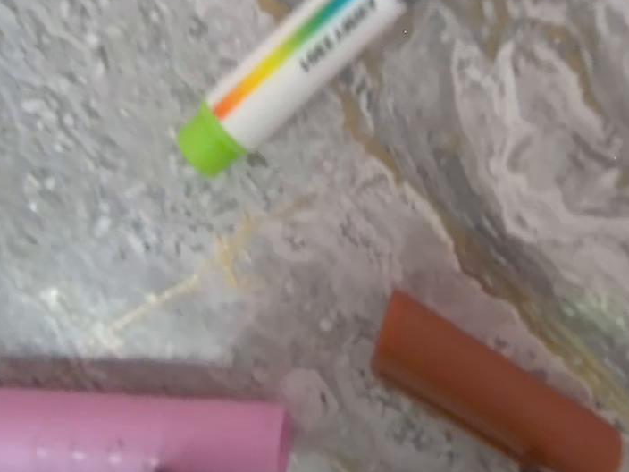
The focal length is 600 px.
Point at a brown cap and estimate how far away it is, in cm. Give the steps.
Location: (429, 361)
Endpoints: (473, 434), (516, 366)
Span in the image = sqrt((516 - 473)**2 + (434 - 366)**2) = 80 px
Physical span ~ 1.2 cm
Depth = focal length * physical span / span in the image = 600 * 1.2 / 80 = 9.0 cm
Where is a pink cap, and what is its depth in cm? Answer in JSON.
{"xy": [36, 439], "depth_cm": 9.7}
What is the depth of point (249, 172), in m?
0.100
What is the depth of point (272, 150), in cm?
9.9
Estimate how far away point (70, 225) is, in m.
0.103
